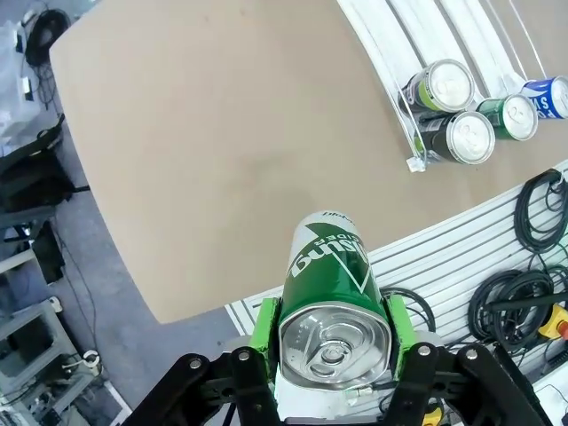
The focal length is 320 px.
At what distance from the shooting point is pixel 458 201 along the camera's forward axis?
0.44 meters

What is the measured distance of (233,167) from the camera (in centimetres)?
46.5

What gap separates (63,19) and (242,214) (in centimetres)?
186.1

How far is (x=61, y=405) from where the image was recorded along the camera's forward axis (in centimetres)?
139.9

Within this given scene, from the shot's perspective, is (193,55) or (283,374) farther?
(193,55)

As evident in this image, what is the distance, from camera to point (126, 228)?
51.1 centimetres

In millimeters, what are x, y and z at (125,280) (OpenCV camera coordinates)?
(-852, 341, 1574)

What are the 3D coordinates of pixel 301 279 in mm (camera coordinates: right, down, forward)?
(8, 27, 136)

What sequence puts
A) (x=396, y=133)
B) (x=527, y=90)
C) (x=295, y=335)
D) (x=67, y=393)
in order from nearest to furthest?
(x=295, y=335) < (x=527, y=90) < (x=396, y=133) < (x=67, y=393)

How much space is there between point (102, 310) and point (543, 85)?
2.08 meters

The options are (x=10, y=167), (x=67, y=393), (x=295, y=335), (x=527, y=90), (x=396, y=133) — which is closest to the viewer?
(x=295, y=335)

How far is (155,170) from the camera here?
0.48 meters

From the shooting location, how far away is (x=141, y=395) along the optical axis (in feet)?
5.89

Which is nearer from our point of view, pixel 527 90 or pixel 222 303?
pixel 527 90

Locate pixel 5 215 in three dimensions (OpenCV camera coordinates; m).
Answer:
(-1.399, -0.008, 1.186)

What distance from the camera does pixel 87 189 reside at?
1.49 meters

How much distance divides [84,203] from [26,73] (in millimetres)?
1010

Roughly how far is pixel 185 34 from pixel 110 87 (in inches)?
6.17

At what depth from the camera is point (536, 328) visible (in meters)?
0.58

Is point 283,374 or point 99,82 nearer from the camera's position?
point 283,374

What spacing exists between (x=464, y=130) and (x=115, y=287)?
1789 mm

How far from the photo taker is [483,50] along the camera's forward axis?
0.37 meters

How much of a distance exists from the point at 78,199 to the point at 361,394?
1651mm
